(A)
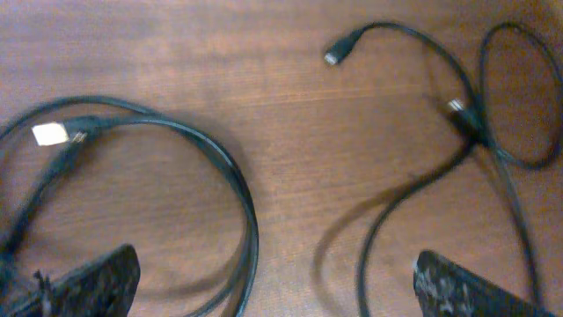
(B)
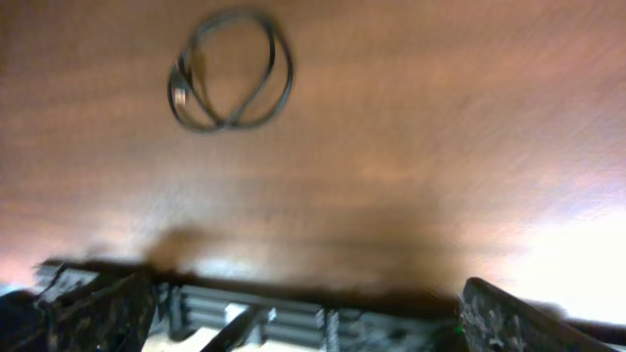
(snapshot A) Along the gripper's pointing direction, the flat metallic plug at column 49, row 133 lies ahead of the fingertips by ten centimetres.
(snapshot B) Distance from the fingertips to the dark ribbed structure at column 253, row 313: thirty-four centimetres.
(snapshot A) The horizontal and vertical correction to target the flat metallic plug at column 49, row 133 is fifteen centimetres left and one centimetre up.
